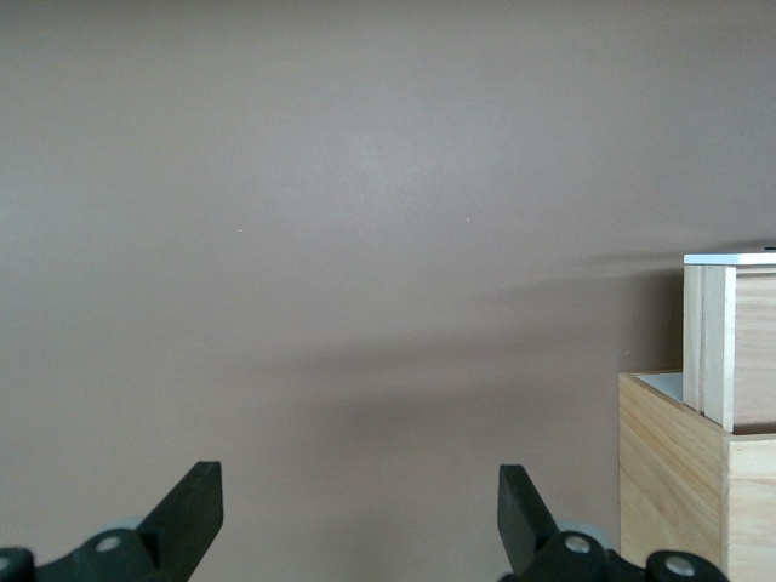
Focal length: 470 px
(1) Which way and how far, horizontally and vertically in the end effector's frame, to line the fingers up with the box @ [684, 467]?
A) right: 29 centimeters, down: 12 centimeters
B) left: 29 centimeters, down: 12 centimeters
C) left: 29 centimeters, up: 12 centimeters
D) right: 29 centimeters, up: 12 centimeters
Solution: A
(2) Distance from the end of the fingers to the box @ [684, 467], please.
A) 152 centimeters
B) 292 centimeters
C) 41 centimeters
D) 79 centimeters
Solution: C
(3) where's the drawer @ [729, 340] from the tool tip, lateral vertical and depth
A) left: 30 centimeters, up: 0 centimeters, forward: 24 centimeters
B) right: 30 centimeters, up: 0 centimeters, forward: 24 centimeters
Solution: B
